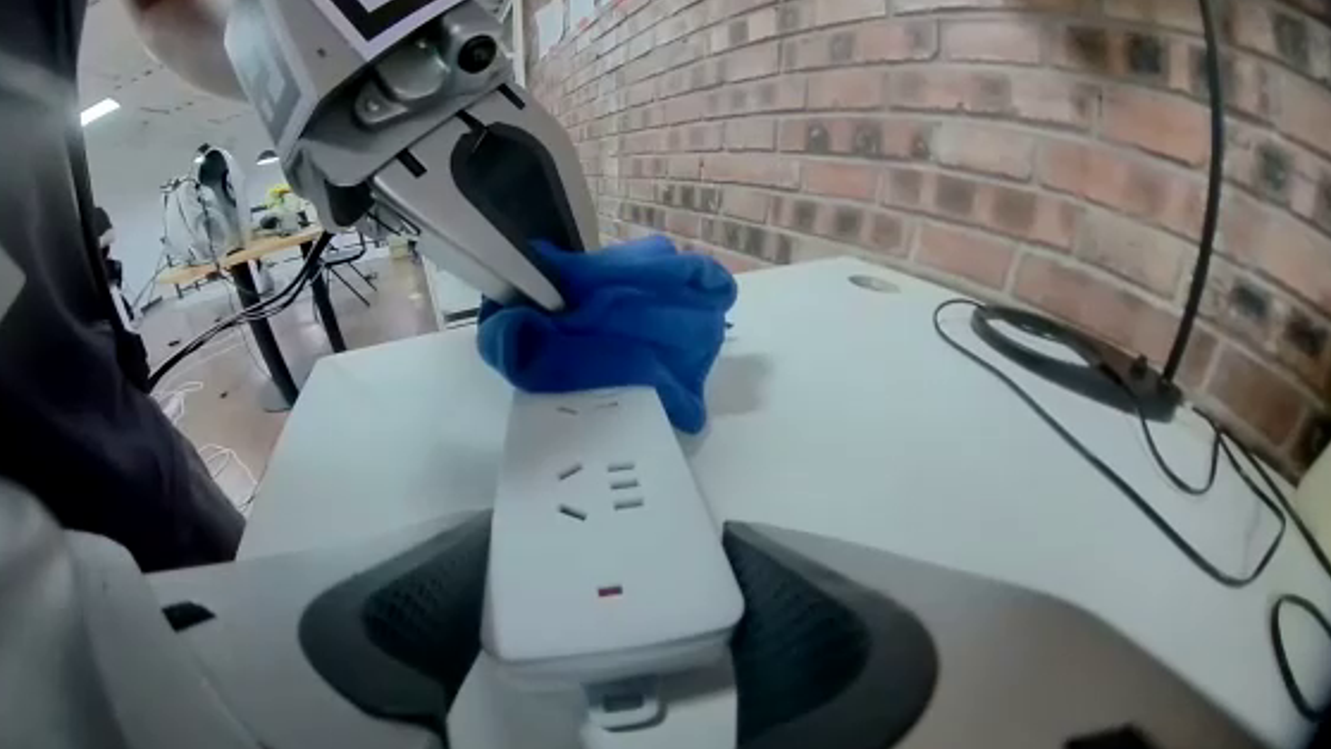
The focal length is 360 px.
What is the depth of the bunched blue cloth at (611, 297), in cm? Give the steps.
Physical span: about 6.5 cm
Endpoints: (587, 389), (625, 244)
Span in the image = sqrt((625 - 587)^2 + (389 - 244)^2) = 150 px
Depth = focal length * physical span / span in the image = 360 * 6.5 / 150 = 15.6 cm
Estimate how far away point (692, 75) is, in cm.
61.6
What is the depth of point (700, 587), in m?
0.07
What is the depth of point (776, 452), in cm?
14.5
